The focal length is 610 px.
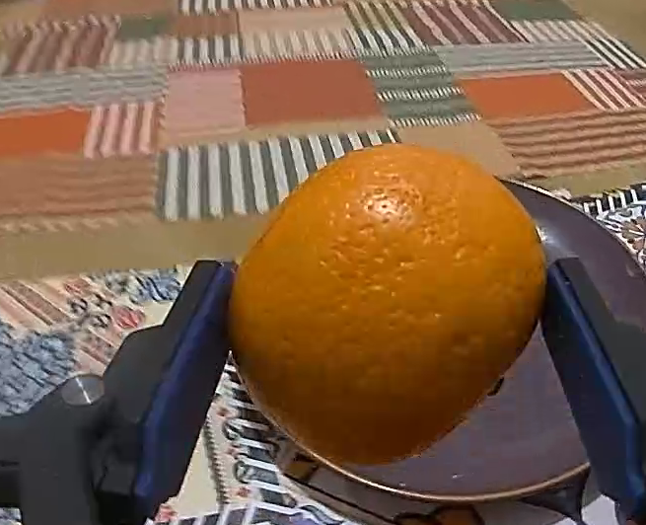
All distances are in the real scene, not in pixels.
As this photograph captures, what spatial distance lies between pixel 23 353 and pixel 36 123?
22.56 inches

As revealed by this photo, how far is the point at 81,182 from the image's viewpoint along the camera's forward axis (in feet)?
2.17

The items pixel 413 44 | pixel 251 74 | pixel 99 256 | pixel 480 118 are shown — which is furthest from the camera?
pixel 413 44

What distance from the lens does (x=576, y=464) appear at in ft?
0.67

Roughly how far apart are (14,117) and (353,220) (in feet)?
2.64

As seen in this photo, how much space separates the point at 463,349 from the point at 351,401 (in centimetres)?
1.9

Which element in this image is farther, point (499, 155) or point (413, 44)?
point (413, 44)

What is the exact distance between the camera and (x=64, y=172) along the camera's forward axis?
67.4 centimetres

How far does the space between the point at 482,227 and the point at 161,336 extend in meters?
0.06

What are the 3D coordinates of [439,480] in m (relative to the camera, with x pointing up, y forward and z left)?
(-0.082, 0.212, -0.040)

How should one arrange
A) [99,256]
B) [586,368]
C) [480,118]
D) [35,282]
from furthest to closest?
[480,118], [99,256], [35,282], [586,368]

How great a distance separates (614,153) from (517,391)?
57.1cm

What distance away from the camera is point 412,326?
93mm

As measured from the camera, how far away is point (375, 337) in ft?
0.31

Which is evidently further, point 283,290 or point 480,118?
point 480,118

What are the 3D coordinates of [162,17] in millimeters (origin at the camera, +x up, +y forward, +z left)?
(419, 988, 295)

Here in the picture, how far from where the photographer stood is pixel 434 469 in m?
0.22

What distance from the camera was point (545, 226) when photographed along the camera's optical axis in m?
0.31

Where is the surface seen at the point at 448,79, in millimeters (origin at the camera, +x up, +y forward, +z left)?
(261, 831, -180)

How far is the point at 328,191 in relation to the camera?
0.10 metres

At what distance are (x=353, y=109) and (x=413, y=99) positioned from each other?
0.289 ft

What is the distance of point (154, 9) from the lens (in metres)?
1.01

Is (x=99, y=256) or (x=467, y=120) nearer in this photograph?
(x=99, y=256)
